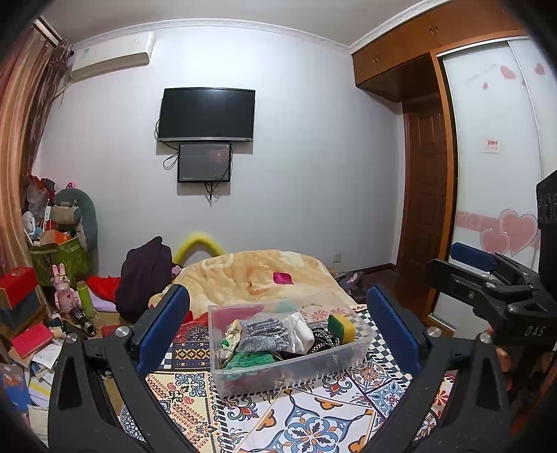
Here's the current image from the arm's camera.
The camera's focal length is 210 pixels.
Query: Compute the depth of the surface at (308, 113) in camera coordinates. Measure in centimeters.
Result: 168cm
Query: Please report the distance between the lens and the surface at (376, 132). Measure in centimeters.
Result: 196cm
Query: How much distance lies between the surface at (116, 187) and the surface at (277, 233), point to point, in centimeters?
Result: 138cm
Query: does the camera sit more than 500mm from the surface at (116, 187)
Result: Yes
